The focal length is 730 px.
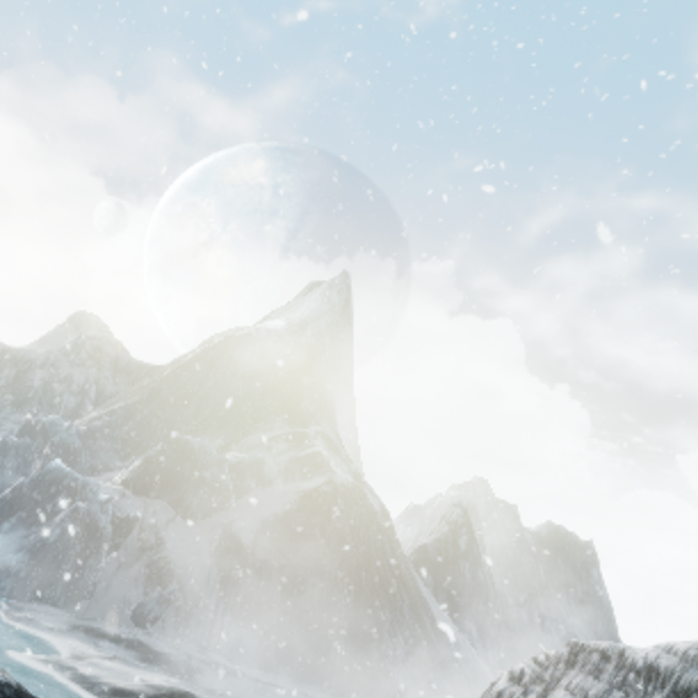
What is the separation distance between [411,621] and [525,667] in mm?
23313

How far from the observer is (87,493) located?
34.0 m

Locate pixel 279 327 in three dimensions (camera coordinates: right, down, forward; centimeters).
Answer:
(-707, -169, 6769)

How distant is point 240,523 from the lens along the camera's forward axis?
125ft

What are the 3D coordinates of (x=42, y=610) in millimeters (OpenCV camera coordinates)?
(-11606, 9953, 25806)

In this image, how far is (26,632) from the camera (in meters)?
21.5

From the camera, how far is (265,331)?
217 ft

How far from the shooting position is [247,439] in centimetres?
4986

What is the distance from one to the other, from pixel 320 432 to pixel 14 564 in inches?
1019

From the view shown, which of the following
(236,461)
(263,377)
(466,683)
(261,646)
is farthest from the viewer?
(263,377)

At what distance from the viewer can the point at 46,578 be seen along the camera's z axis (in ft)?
95.1

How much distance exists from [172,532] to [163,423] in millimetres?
20087

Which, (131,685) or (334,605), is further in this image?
(334,605)

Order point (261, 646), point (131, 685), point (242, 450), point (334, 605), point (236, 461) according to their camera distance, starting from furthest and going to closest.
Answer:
point (242, 450), point (236, 461), point (334, 605), point (261, 646), point (131, 685)

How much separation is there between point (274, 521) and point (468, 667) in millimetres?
14891

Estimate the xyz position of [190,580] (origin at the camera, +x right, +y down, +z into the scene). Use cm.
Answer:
(-764, 1097, 3344)

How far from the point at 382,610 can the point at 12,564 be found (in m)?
18.3

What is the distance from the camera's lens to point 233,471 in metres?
42.8

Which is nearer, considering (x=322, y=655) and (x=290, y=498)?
(x=322, y=655)

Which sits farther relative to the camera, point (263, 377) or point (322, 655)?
point (263, 377)

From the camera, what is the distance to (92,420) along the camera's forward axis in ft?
181

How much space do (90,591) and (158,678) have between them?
41.2 ft

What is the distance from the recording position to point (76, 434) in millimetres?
50504
